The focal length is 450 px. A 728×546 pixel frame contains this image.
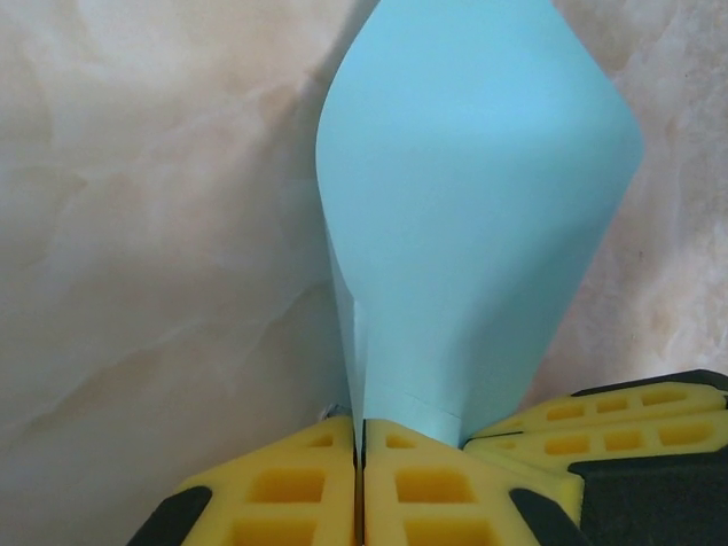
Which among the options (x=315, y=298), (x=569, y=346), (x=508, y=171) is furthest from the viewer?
(x=569, y=346)

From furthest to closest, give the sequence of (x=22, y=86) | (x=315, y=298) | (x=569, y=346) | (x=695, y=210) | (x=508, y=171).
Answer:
(x=695, y=210), (x=569, y=346), (x=508, y=171), (x=315, y=298), (x=22, y=86)

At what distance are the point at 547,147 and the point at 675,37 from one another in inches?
4.55

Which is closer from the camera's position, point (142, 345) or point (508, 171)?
point (142, 345)

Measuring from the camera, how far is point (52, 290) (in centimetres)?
6.9

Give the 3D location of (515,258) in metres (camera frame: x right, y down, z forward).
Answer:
(0.044, -0.004, 0.131)

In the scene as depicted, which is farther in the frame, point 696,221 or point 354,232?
point 696,221

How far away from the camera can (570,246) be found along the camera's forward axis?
0.149 meters

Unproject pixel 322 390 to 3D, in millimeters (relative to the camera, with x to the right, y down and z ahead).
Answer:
(-9, 26, 99)

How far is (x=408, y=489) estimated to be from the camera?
7.1 cm

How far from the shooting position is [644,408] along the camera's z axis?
110 millimetres

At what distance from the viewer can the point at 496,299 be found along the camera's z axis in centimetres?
12.8

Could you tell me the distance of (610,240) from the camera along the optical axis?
170 millimetres

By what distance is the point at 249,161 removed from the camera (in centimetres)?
8.6

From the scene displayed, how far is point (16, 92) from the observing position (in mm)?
65

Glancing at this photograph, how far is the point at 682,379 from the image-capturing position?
0.121 metres

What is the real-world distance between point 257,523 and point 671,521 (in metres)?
0.075

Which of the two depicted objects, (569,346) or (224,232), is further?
(569,346)

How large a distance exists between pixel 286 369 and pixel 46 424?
0.137 feet

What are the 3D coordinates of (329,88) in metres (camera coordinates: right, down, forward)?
(-0.007, -0.039, 0.096)

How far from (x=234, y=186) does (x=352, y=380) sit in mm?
47
